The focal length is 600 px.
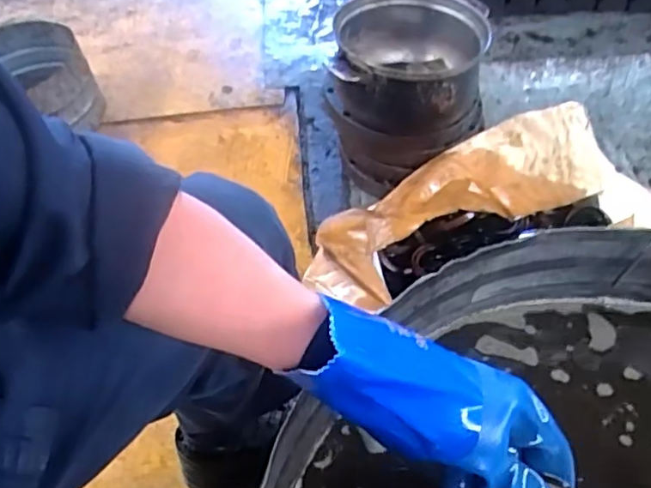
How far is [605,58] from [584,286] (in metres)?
0.787

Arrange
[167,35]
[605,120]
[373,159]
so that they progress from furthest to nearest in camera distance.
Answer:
1. [167,35]
2. [605,120]
3. [373,159]

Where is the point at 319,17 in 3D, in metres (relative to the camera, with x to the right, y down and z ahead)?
(-0.010, -0.507, 1.396)

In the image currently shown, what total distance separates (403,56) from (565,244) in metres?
0.619

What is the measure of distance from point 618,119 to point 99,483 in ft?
3.507

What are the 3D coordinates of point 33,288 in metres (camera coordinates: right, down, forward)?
(-0.153, 0.024, 0.326)

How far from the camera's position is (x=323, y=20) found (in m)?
1.382

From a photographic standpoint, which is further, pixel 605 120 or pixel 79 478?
pixel 605 120

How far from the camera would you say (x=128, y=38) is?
58.42 inches

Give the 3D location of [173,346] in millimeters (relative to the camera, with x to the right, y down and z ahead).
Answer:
(-111, 75, 445)

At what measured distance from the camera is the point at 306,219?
41.84 inches

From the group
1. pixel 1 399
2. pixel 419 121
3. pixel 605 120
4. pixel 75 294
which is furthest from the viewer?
pixel 605 120

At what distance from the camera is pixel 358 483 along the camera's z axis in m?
0.476

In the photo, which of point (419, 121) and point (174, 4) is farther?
point (174, 4)

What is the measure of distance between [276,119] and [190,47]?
37.5 centimetres

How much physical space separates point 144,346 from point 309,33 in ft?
3.549

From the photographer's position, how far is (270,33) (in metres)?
1.420

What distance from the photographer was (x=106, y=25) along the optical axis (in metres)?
1.524

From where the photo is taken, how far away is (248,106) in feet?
4.208

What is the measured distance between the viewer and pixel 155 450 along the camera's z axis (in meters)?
0.832

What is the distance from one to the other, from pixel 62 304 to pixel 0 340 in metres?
0.095

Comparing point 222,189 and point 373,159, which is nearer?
point 222,189

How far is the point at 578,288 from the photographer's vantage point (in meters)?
0.562
